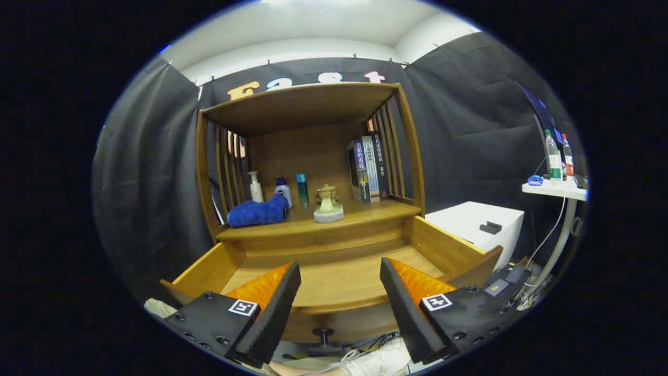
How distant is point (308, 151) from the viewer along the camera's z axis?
71.2cm

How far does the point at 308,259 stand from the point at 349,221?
0.578 feet

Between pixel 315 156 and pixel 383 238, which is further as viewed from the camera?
pixel 315 156

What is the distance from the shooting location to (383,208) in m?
0.484

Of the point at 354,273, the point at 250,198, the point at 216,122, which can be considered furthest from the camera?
the point at 250,198

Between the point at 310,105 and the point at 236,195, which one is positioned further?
the point at 236,195

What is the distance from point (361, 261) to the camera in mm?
401

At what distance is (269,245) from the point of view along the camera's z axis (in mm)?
461

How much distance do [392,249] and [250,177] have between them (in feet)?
1.946

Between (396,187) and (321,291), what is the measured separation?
0.422 metres

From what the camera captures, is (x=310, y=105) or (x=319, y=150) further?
(x=319, y=150)

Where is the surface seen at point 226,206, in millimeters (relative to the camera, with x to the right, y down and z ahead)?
(-344, 41, 444)

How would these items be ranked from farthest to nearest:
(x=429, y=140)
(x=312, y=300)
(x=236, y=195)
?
(x=429, y=140)
(x=236, y=195)
(x=312, y=300)

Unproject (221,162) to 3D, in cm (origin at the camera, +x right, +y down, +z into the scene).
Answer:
(-36.5, -11.5, 43.3)

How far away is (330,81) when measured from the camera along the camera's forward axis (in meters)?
1.041

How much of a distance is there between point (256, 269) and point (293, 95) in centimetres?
55.2

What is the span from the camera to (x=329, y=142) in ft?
2.359

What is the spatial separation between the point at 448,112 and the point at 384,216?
126.5 centimetres

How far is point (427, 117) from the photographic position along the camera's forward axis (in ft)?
3.844

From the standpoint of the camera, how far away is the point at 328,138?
0.716 meters

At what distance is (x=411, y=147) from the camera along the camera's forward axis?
0.400 meters

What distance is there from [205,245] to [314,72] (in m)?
1.716

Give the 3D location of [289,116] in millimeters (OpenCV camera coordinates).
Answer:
(-174, -320, 533)
